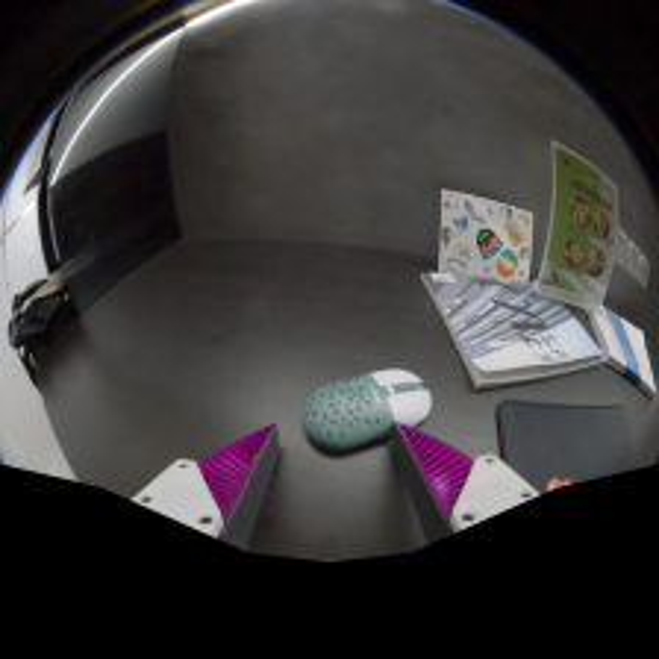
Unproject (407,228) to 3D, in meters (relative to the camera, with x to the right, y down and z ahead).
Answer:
(0.152, -0.197, 0.463)

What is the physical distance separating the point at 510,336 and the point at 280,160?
523mm

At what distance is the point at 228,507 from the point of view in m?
0.072

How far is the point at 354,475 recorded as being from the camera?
0.170 m

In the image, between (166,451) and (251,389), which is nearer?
(166,451)

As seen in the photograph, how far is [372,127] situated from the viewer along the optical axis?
1.181 ft

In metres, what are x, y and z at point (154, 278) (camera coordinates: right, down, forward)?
(-0.381, -0.110, 0.456)

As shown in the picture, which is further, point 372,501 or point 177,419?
point 177,419

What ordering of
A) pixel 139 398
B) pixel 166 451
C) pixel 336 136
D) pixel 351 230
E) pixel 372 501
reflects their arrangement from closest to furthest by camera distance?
1. pixel 372 501
2. pixel 166 451
3. pixel 139 398
4. pixel 336 136
5. pixel 351 230

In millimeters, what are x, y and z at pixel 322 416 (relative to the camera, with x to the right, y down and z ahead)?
(-6, 66, 188)

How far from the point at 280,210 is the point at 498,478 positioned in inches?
22.78

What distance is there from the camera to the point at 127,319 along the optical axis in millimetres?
338

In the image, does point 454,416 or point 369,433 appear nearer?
point 369,433

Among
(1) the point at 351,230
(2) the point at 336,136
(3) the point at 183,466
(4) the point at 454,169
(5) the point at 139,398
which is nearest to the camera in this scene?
(3) the point at 183,466

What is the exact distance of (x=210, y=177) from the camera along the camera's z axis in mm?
511

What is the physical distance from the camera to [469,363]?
0.240 metres

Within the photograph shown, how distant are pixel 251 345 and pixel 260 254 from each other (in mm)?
284

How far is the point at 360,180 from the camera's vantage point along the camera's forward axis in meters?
0.434

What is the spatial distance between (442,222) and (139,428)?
510mm

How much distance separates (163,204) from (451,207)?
0.707 meters

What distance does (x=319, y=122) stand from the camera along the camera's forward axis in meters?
0.377

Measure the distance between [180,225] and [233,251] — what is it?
0.913ft

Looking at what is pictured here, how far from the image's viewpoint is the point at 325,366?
26.1 centimetres
